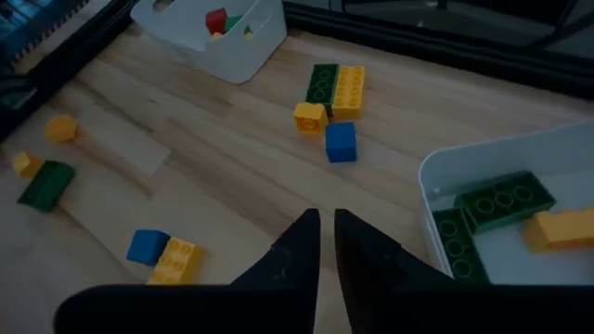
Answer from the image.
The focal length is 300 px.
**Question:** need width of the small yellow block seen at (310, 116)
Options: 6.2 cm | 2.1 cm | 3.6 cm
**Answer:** 3.6 cm

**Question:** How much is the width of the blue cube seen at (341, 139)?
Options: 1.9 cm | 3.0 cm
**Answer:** 3.0 cm

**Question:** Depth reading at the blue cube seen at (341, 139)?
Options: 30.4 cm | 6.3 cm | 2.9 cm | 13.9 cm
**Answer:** 30.4 cm

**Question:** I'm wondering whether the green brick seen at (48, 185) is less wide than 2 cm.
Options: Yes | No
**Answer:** No

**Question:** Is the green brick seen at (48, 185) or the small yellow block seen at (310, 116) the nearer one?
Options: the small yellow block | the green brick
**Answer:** the small yellow block

